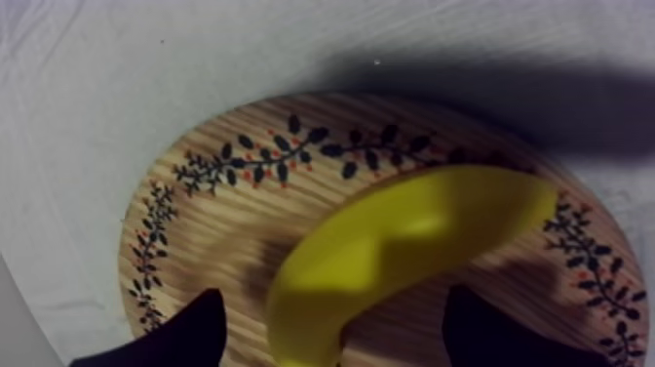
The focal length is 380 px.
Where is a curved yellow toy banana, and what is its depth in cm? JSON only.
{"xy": [409, 238], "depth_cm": 11.7}
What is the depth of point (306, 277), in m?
0.137
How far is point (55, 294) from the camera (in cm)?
31.2
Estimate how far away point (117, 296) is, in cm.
26.3
